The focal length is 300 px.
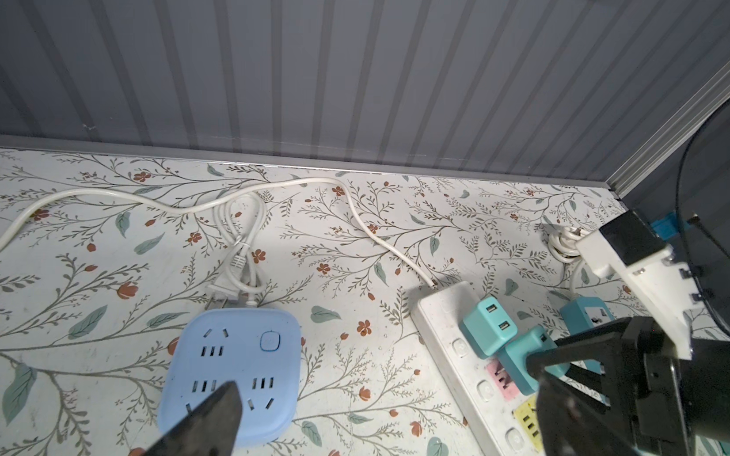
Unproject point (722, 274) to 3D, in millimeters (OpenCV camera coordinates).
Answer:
(669, 81, 503)

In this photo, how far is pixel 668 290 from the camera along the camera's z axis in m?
0.18

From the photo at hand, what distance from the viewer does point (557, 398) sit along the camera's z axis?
0.08 m

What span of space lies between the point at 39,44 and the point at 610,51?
733mm

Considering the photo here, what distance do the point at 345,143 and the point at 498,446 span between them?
418 millimetres

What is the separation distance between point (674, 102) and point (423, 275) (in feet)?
2.03

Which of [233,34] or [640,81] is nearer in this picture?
[233,34]

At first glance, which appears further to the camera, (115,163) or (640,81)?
(640,81)

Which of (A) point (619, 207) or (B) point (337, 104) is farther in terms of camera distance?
(A) point (619, 207)

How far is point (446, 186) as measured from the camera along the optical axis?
50.2 cm

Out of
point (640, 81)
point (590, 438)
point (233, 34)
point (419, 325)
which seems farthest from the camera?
point (640, 81)

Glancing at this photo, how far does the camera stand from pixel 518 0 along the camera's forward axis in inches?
14.40

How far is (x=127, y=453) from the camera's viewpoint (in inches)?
9.18

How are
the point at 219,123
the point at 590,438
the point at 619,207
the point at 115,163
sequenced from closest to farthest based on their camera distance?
the point at 590,438
the point at 115,163
the point at 219,123
the point at 619,207

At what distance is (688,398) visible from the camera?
17.1 cm

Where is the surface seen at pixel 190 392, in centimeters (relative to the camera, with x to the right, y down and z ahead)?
(-13.1, 11.6, 23.6)

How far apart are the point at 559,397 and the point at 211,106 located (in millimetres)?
470

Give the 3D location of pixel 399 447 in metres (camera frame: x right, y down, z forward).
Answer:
(0.032, 0.183, 0.264)

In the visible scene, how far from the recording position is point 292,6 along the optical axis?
0.34 m

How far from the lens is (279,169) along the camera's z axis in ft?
1.45

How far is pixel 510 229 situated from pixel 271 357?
1.297ft

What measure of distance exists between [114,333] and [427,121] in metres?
0.46

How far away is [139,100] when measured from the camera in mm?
399
